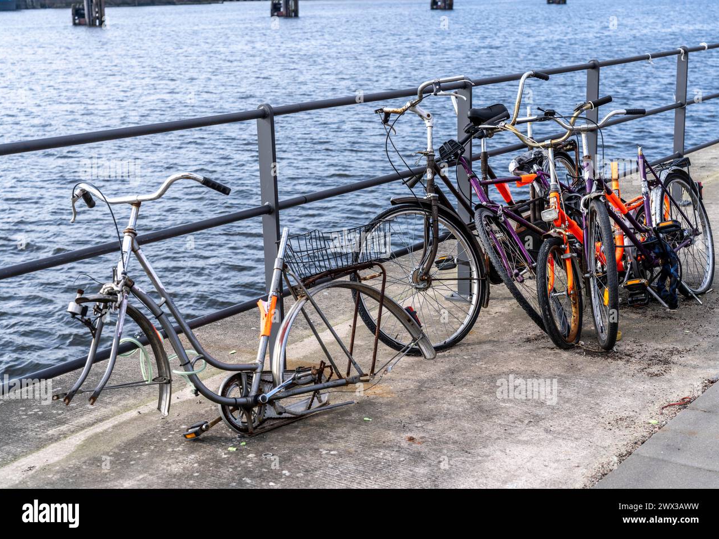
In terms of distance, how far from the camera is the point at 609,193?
5.01 meters

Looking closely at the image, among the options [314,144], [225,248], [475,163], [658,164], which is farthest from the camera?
[314,144]

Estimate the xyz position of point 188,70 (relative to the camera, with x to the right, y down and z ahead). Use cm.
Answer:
(-886, -1031, 4695)

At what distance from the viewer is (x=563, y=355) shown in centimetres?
472

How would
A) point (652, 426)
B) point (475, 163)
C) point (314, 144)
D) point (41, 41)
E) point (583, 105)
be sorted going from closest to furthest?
point (652, 426)
point (583, 105)
point (475, 163)
point (314, 144)
point (41, 41)

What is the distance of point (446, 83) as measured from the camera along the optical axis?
520cm

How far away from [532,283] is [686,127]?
69.0 feet

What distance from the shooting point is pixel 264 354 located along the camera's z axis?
3.84 meters

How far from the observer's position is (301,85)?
3847 centimetres

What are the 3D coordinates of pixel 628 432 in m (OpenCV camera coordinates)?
(1.12, 0.68, 3.76)

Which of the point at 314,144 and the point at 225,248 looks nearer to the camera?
the point at 225,248

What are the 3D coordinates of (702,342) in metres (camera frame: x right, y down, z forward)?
(1.82, 0.39, 4.80)

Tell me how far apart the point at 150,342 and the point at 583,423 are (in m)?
1.85

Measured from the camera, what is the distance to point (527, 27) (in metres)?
77.5

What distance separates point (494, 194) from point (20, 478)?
899cm

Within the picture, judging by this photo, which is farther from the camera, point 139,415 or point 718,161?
point 718,161

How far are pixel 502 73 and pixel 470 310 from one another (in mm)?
38025

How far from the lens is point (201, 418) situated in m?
4.05

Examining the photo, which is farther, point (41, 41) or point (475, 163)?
point (41, 41)

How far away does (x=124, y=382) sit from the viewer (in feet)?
15.0

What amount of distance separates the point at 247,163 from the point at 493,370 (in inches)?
642

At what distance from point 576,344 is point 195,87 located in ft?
118
